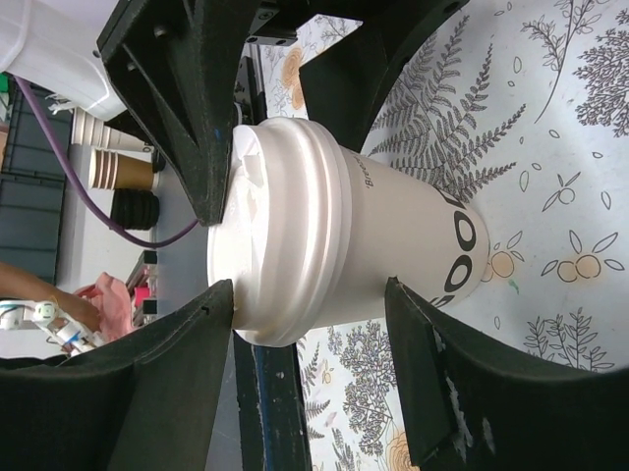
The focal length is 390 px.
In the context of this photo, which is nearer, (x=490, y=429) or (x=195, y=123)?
(x=490, y=429)

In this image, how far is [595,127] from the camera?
160 millimetres

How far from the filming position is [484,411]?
0.207 ft

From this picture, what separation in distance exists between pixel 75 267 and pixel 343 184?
237.5cm

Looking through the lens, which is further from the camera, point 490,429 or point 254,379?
point 254,379

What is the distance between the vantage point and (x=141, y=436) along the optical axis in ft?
0.225

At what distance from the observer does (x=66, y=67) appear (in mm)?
322

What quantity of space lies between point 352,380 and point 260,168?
7.47 inches

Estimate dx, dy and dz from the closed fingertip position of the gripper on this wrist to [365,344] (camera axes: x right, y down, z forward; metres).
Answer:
(0.035, 0.052, 0.113)

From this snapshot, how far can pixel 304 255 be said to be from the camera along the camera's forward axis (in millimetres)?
129

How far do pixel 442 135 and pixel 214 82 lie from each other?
144 mm

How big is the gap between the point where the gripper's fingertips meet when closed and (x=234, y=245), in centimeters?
3.5

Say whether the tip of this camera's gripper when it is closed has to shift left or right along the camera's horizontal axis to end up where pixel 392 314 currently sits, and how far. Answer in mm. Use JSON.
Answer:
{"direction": "right", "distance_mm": 29}

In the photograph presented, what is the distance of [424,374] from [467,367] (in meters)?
0.028

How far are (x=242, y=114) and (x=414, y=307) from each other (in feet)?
1.283

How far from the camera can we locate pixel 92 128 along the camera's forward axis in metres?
0.847

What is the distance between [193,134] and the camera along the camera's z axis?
0.505 feet

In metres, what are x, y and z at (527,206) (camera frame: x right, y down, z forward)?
(0.100, -0.016, 0.180)

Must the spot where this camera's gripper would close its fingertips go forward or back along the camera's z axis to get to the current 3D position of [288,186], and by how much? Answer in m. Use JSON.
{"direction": "back", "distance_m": 0.022}

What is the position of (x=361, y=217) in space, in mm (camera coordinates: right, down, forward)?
(17, -8, 139)

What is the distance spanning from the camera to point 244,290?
0.458 ft

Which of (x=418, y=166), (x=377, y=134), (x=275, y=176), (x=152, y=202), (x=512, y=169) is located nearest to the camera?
(x=275, y=176)

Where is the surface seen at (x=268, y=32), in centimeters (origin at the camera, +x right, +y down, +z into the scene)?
(-2.4, -10.7, 19.9)

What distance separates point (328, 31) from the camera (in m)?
0.337

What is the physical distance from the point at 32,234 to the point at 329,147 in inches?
94.49

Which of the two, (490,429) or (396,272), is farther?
(396,272)

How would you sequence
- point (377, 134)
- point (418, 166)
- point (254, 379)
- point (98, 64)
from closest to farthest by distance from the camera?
point (418, 166), point (377, 134), point (98, 64), point (254, 379)
